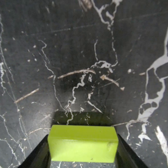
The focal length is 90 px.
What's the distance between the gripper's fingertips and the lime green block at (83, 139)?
Looks like 1.7 cm.
